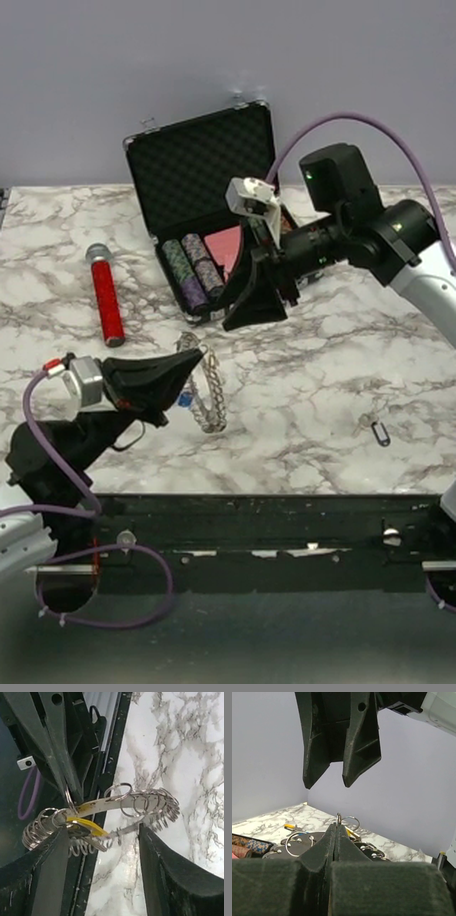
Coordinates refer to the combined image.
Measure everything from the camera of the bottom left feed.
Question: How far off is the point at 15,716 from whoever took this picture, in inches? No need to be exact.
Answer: About 8 inches.

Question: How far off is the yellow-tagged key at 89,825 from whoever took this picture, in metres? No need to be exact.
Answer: About 0.20 metres.

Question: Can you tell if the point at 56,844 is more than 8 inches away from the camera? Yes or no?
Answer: No.

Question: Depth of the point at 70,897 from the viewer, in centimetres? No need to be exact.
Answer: About 50 centimetres.

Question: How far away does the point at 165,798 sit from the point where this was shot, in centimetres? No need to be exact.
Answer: About 22 centimetres.

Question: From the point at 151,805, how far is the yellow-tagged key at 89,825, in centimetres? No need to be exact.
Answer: About 5 centimetres.

